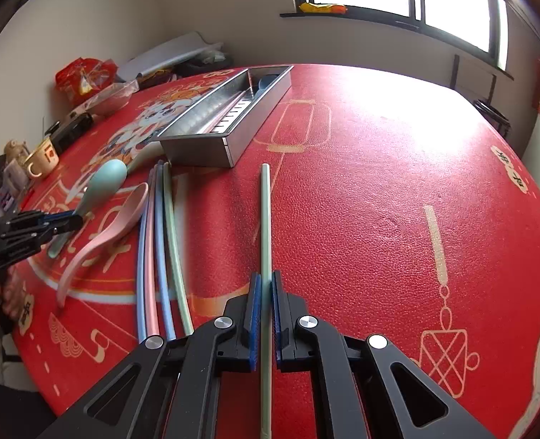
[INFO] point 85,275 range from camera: 0.146 m
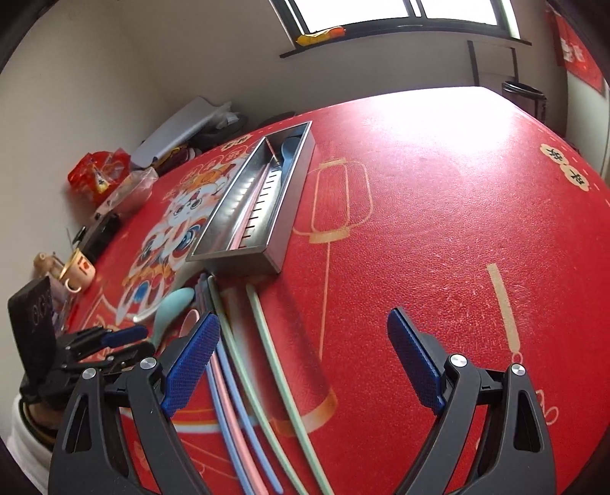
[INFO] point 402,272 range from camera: 0.168 m
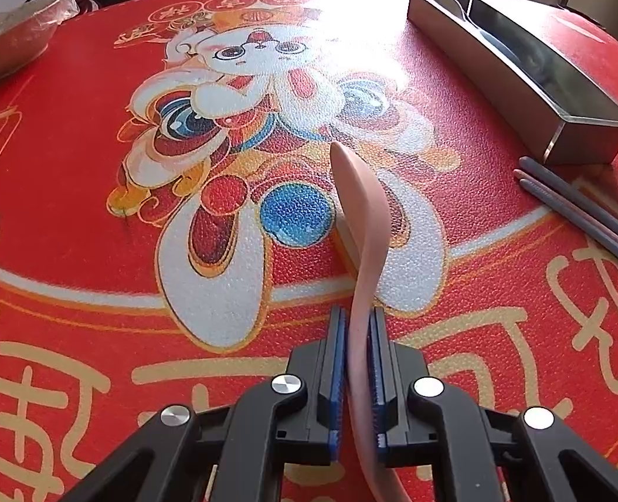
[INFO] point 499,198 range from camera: 0.173 m
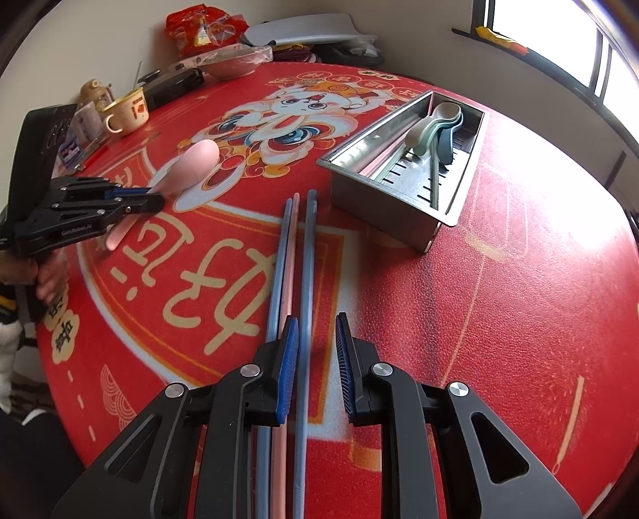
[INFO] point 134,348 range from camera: 0.129 m
